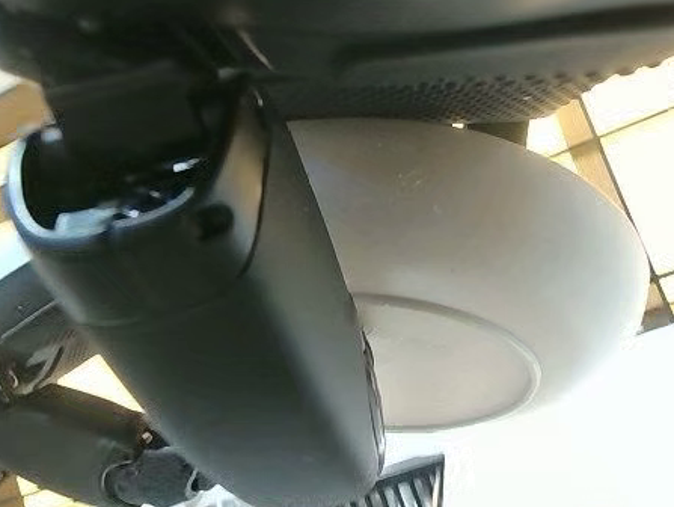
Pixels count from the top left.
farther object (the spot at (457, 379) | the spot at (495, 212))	The spot at (457, 379).
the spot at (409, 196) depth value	106 millimetres.
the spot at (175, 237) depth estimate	54 millimetres.
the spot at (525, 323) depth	115 millimetres.
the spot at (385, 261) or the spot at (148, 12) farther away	The spot at (385, 261).
